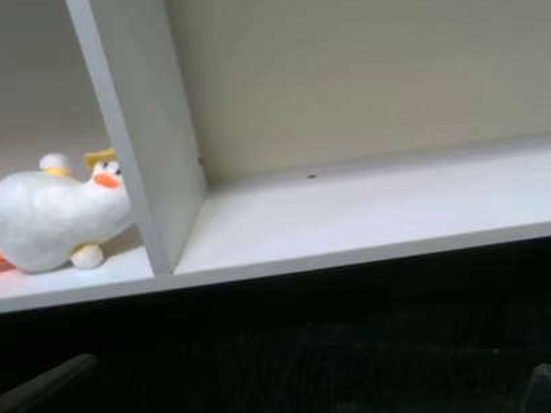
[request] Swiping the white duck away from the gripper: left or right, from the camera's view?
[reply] left
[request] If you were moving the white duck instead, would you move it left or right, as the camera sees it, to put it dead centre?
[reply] right
